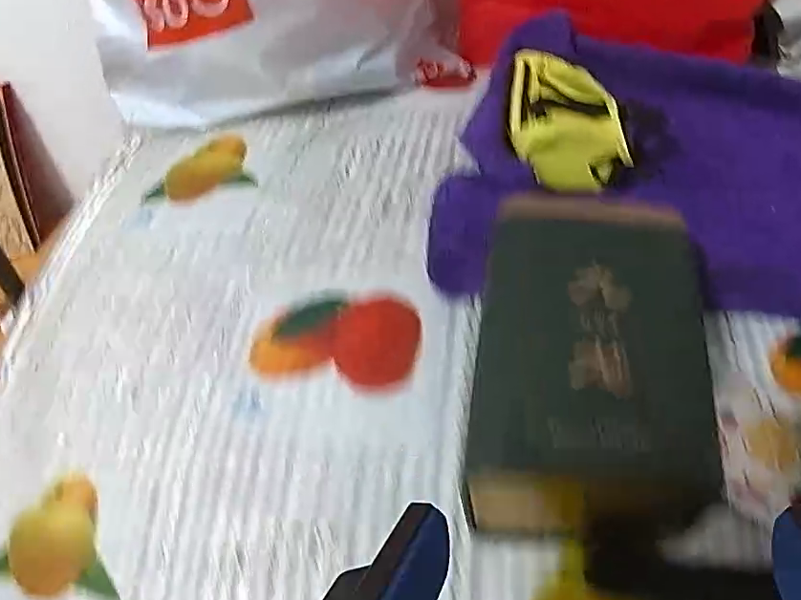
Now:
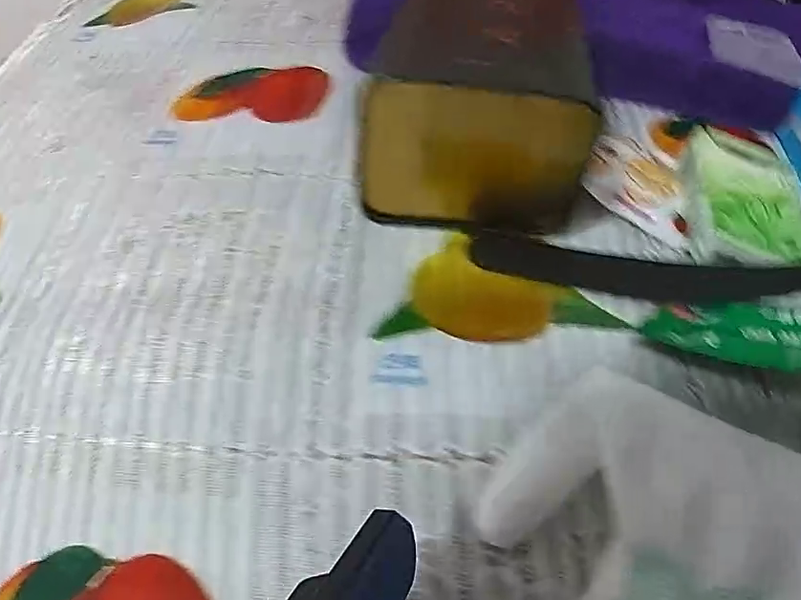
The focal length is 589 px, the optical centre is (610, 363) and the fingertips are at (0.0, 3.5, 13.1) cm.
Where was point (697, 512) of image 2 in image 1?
out of view
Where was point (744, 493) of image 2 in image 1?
out of view
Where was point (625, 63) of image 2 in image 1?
[739, 279]
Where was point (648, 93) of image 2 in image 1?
[767, 304]
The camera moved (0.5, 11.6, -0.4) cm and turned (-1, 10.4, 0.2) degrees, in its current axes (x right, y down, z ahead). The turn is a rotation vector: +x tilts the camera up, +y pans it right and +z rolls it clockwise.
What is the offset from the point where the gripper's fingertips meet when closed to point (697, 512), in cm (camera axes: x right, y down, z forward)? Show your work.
Same point in image 1: out of view, so can't triangulate
Estimated depth: about 14.7 cm
Right of the camera = (x - centre x) * depth / focal length = (697 - 610) * 14.7 / 589 = 2.2 cm
Down from the camera = (y - centre y) * depth / focal length = (512 - 363) * 14.7 / 589 = 3.7 cm
Offset = (right, down, depth) - fingertips = (2.2, 3.7, 14.7) - (0.0, 3.5, 13.1) = (2.2, 0.2, 1.6) cm
Between the fingers? maybe
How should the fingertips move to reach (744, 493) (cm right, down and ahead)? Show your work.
Same point in image 1: out of view, so can't triangulate
Estimated depth: about 15.7 cm
Right of the camera: about 3.7 cm
Down from the camera: about 3.6 cm
Offset = (right, down, depth) - fingertips = (3.7, 3.6, 15.7) - (0.0, 3.5, 13.1) = (3.7, 0.1, 2.6) cm
Between the fingers? no
